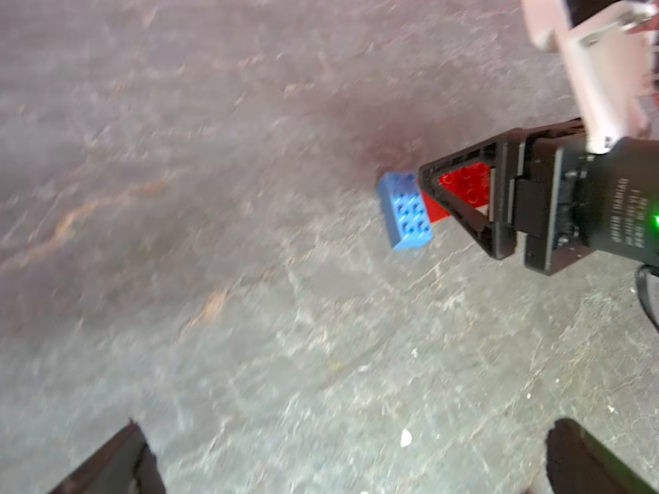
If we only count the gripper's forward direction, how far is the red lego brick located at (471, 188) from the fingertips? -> approx. 19.3 centimeters
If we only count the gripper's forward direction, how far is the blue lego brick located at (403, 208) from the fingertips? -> approx. 26.1 centimeters
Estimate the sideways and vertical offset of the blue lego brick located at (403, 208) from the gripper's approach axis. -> right 4.9 centimeters / down 7.3 centimeters
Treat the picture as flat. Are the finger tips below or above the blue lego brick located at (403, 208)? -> below
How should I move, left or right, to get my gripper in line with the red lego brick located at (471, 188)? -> right
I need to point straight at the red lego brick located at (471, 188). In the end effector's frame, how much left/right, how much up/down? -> right 8.4 centimeters / down 2.5 centimeters
